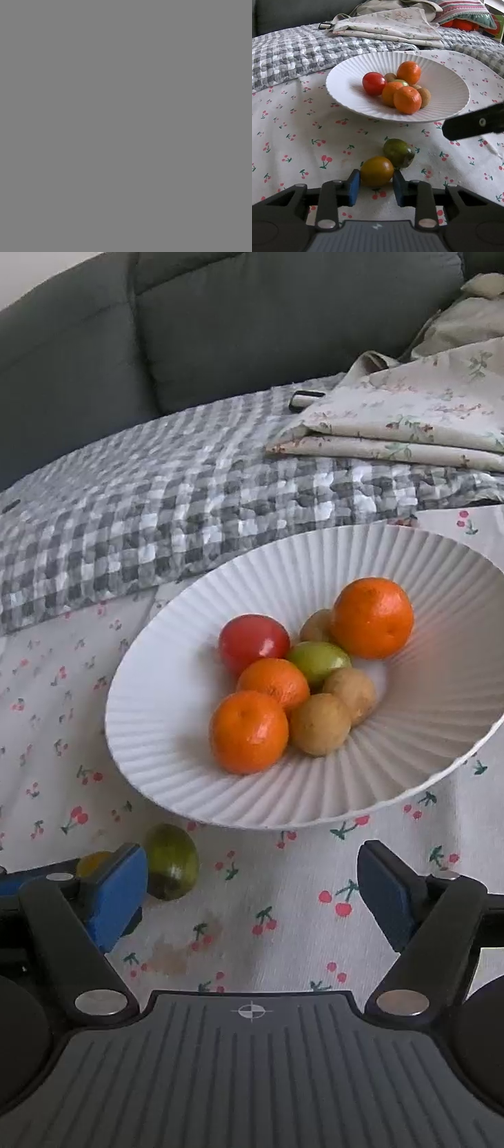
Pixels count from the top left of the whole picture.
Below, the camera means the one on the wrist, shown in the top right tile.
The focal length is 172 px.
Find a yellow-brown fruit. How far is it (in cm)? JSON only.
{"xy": [376, 171], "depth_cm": 14.3}
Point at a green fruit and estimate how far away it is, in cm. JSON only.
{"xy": [398, 152], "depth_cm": 16.8}
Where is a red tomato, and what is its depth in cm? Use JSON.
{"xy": [374, 83], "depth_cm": 23.9}
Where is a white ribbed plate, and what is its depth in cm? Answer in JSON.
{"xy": [342, 93], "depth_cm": 21.9}
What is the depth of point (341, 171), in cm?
17.4
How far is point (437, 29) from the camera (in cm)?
49.7
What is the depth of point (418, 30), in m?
0.44
